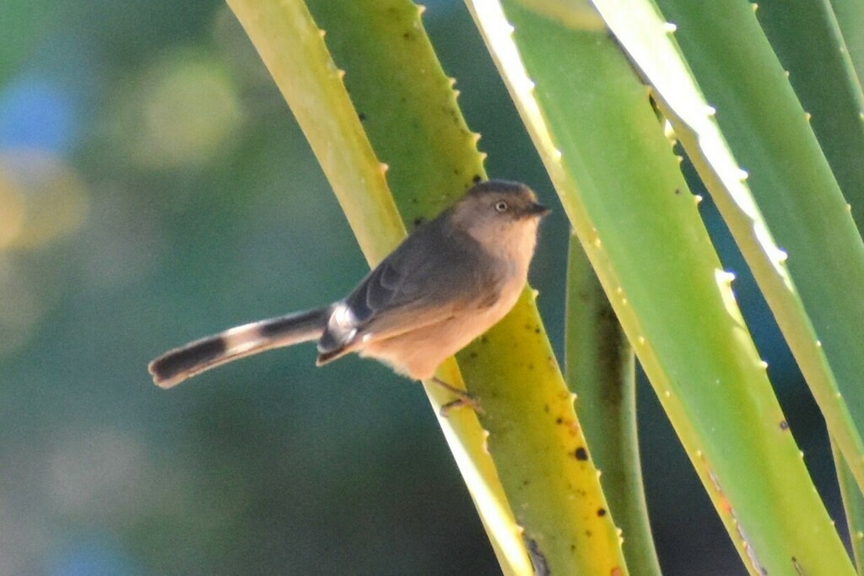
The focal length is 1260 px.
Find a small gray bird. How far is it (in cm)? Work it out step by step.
Location: (404, 294)
Edge pixels: (159, 384), (536, 239)
Size in the image = sqrt((536 - 159)**2 + (384 - 239)**2) = 404 px
Physical size ~ 10.3 cm
Depth = focal length * physical size / size in the image = 1260 * 10.3 / 404 = 32.1 cm
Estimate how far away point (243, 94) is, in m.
0.373
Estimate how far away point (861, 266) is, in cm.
19.8
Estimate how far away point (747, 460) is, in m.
0.185
